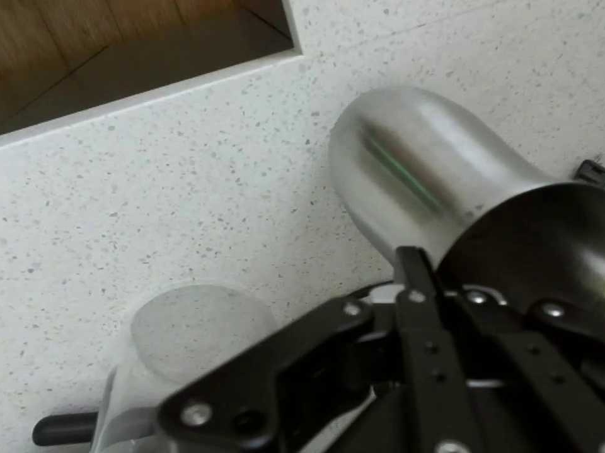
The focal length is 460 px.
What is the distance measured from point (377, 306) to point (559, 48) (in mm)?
272

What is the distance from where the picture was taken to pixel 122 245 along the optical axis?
0.324 meters

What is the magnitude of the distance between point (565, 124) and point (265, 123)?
0.221 m

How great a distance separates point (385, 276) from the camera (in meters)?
0.371

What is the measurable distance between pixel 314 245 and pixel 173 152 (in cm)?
11.9

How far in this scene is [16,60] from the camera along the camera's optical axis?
44.74 inches

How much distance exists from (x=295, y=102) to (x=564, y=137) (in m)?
0.206

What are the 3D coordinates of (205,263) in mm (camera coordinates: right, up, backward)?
(-70, -27, -342)

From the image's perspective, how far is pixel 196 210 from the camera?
0.322 metres

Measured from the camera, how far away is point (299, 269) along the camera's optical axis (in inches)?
14.02

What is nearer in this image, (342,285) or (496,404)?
(496,404)

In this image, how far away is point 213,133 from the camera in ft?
0.982

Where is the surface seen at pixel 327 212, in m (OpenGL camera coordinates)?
(0.018, 0.010, -0.337)

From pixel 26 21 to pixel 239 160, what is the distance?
107.5 cm

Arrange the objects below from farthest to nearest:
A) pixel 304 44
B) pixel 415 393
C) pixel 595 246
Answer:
pixel 304 44 > pixel 595 246 > pixel 415 393

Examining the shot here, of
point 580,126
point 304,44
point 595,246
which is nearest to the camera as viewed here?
point 595,246

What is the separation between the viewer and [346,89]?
29.4cm

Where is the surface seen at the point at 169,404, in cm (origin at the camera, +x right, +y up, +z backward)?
(-2.5, -3.3, -8.8)

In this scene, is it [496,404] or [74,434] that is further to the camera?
[74,434]

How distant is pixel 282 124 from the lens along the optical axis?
30.2 centimetres

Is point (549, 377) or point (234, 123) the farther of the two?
point (234, 123)

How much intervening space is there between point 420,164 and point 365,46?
135 millimetres

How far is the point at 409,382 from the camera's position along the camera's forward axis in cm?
8.5
